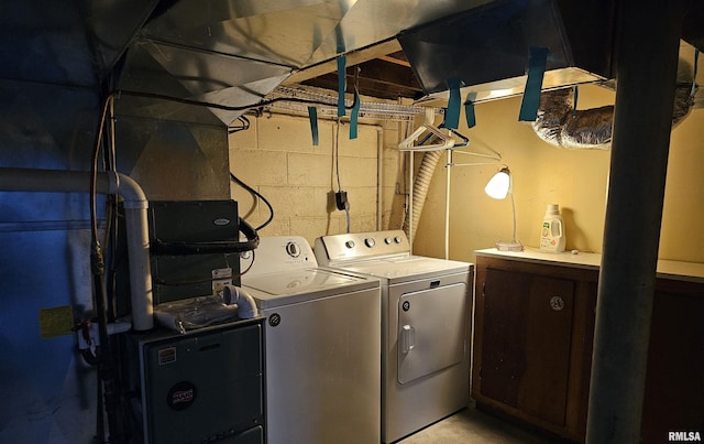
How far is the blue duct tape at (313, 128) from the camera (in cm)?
181.1
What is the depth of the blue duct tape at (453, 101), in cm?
148.7
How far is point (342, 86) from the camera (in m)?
1.52
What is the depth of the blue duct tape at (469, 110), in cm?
164.8
